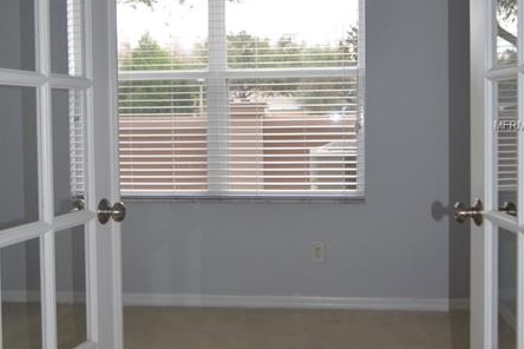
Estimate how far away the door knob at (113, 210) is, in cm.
181.2
